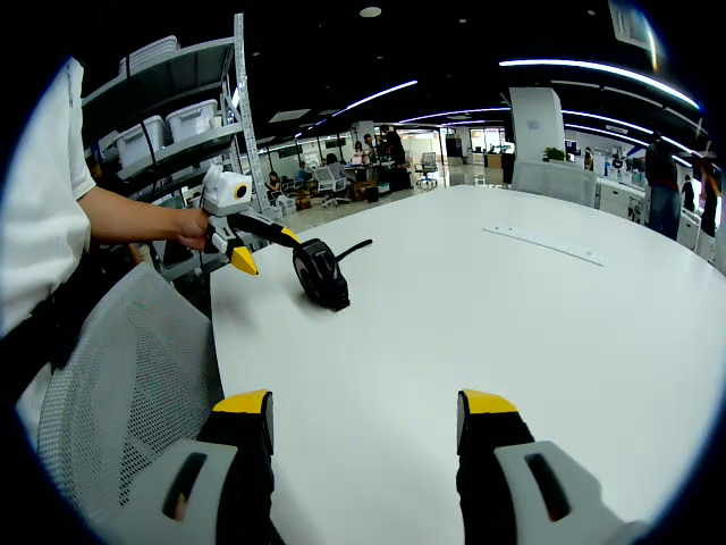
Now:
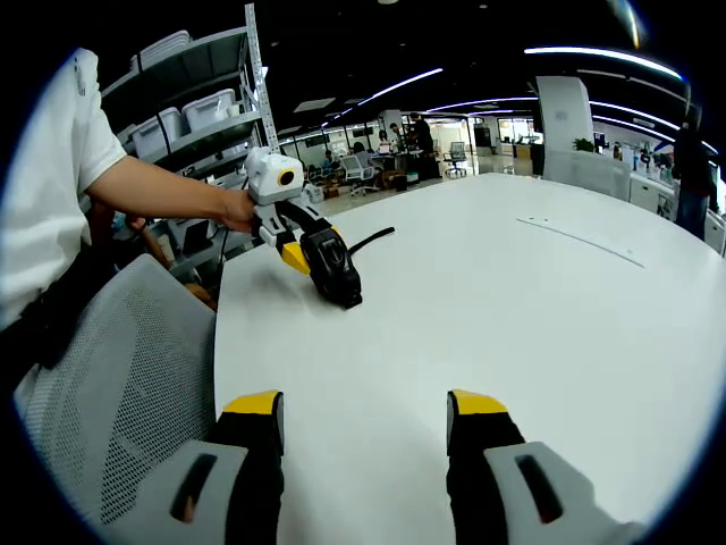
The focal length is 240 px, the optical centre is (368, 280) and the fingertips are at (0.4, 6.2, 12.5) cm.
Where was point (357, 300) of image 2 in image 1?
[346, 303]
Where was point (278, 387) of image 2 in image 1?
[268, 388]
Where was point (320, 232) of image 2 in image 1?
[311, 244]
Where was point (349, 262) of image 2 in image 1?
[338, 270]
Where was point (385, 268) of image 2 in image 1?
[368, 276]
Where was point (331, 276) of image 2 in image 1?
[323, 283]
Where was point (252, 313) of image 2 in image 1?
[247, 319]
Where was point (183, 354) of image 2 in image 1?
[185, 360]
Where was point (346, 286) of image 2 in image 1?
[335, 291]
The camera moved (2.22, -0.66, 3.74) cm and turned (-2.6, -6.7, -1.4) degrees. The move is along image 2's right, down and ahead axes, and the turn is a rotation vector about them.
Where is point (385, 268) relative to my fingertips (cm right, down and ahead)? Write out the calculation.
Same point in image 1: (368, 276)
Lens distortion: too large to triangulate
Depth ~ 34.7 cm
Right of the camera = (x - centre x) * depth / focal length = (385 - 368) * 34.7 / 240 = 2.5 cm
Down from the camera = (y - centre y) * depth / focal length = (268 - 280) * 34.7 / 240 = -1.7 cm
Offset = (right, down, depth) - fingertips = (2.5, -1.7, 34.7) - (0.4, 6.2, 12.5) = (2.1, -7.9, 22.2) cm
If I closed now, would that point be between the fingertips? no
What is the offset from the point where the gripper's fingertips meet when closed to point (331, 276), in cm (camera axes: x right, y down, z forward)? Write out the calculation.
Same point in image 1: (323, 283)
Lens distortion: small
Without the rotation = (323, 283) rotated by (2.6, 6.7, 1.4) degrees = (352, 271)
Parallax in x = 352 - 331 = 21 px
Pixels from centre = 352 - 368 = -16 px
Depth = (focal length * move right - pixels from centre * move ahead) / parallax = (240 * 2.22 - (-16) * 3.74) / 21 = (532.8 - (-59.84)) / 21 = 592.64 / 21 = 28.2 cm
Right of the camera = (x - centre x) * depth / focal length = (331 - 368) * 28.2 / 240 = -4.3 cm
Down from the camera = (y - centre y) * depth / focal length = (276 - 280) * 28.2 / 240 = -0.5 cm
Offset = (right, down, depth) - fingertips = (-4.3, -0.5, 28.2) - (0.4, 6.2, 12.5) = (-4.7, -6.7, 15.7) cm
If I closed now, would that point be between the fingertips? no
